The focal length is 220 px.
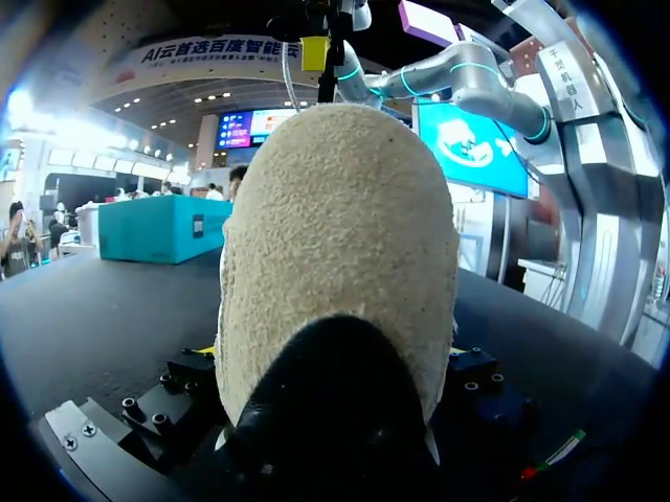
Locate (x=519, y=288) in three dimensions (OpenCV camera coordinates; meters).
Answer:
(1.779, 0.306, 1.545)

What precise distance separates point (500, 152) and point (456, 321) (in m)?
1.861

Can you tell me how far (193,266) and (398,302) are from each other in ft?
1.411

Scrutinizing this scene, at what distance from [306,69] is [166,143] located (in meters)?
8.348

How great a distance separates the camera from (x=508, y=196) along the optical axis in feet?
4.606

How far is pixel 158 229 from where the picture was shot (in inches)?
13.51

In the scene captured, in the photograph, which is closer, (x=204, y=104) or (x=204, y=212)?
(x=204, y=212)

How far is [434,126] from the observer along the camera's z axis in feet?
4.337

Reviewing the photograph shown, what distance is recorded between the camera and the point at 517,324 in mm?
181

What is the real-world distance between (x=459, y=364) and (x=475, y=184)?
1734 millimetres

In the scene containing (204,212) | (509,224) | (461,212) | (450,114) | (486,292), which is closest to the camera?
(486,292)

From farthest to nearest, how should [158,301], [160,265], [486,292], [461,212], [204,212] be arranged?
[461,212], [204,212], [160,265], [486,292], [158,301]

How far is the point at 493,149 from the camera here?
1.274 meters

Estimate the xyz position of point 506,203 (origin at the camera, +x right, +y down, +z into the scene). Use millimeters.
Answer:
(1521, -464, 1476)

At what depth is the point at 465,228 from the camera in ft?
10.599

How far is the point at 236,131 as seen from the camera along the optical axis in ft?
20.648

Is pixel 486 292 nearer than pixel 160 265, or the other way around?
pixel 486 292

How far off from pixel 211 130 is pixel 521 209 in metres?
8.336

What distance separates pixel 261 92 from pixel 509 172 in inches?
304.41

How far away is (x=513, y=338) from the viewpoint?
0.512ft

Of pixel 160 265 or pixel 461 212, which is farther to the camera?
pixel 461 212

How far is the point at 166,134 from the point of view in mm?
5102

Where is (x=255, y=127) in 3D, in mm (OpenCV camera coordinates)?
(-2750, -4588, 6574)
